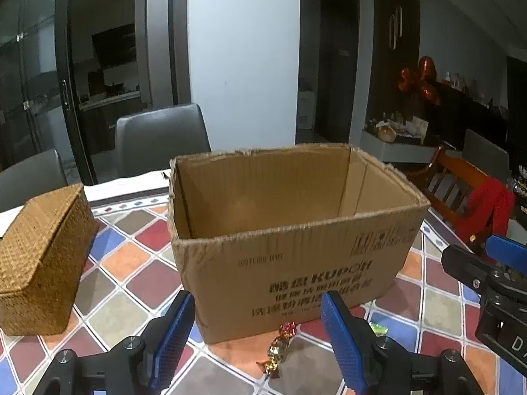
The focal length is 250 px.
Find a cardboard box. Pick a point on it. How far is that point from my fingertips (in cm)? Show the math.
Where the fingertips would meet: at (257, 295), depth ≈ 13.1 cm
Cardboard box: at (248, 220), depth ≈ 33.2 cm
Forward = object depth - fingertip depth = 33.2 - 13.1 = 20.1 cm
Right of the fingertips ≈ -1.2 cm
Down from the fingertips ≈ -5.0 cm
Total distance = √(forward² + right² + down²) = √(20.1² + (-1.2)² + (-5.0)²) = 20.7 cm
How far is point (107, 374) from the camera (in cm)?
5.8
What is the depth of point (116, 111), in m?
2.59
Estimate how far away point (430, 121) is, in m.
2.12
